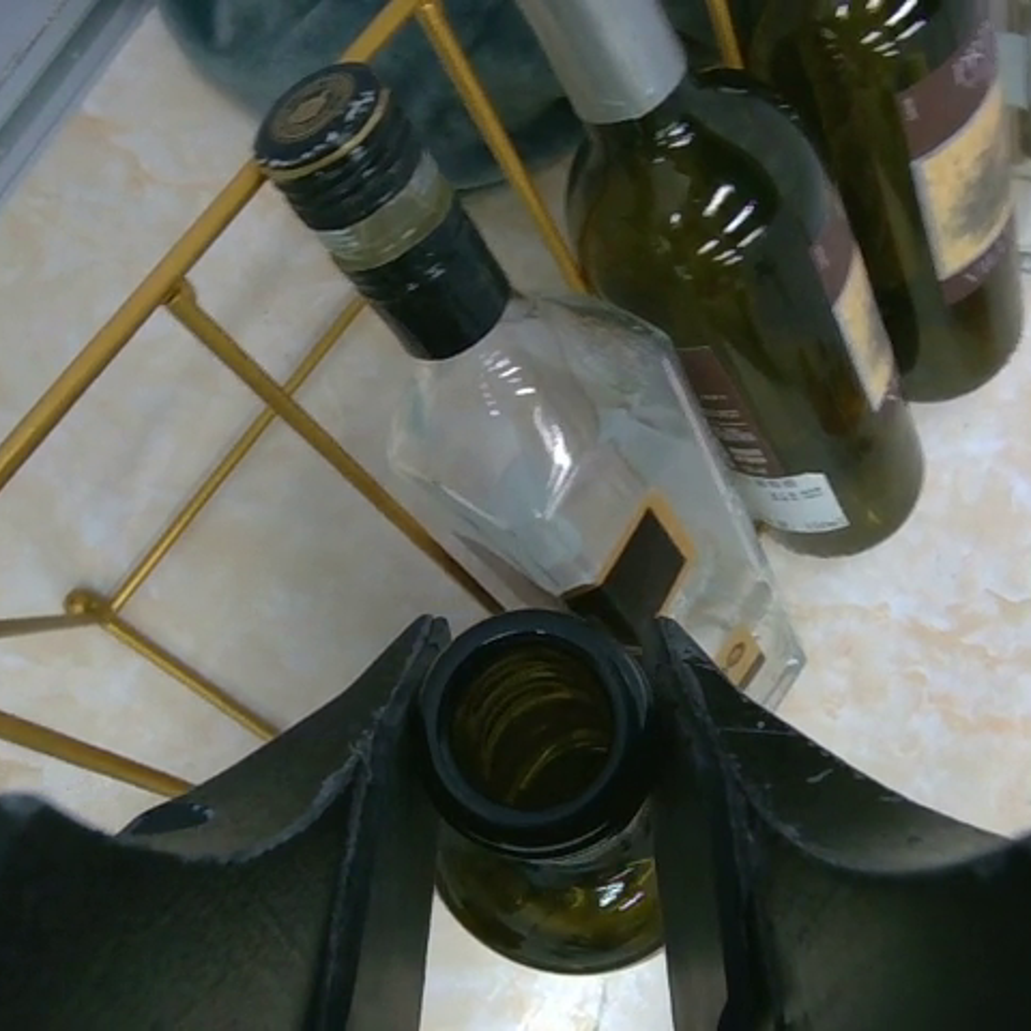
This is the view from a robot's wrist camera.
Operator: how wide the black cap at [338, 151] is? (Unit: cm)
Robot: 2.5 cm
